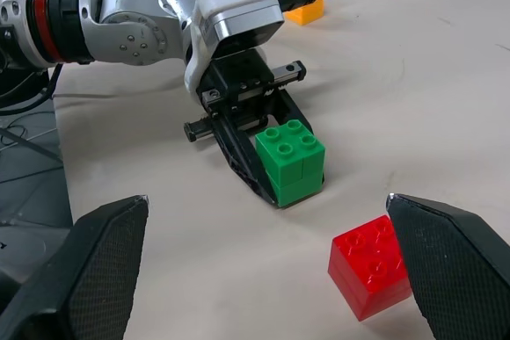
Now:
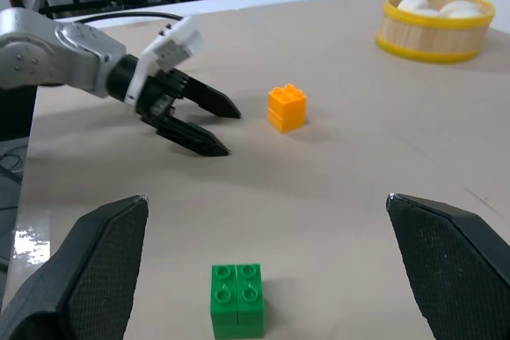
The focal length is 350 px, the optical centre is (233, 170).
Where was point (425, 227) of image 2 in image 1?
on the gripper
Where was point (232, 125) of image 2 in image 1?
hidden
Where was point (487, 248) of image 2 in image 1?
on the gripper
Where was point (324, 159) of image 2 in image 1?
[350, 43]
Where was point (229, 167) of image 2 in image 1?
hidden
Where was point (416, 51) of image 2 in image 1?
out of view
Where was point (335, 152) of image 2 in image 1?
[360, 35]
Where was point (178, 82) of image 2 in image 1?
moved
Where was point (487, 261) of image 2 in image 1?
on the gripper
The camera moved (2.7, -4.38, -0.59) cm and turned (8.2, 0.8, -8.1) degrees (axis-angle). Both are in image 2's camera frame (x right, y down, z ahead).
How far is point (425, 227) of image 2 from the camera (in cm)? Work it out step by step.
Match in image 1: it moves with the camera, so can't triangulate
Depth by eye ≈ 8.3 cm
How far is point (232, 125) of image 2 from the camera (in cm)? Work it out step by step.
Match in image 1: hidden, so can't triangulate
Depth by eye ≈ 38.5 cm
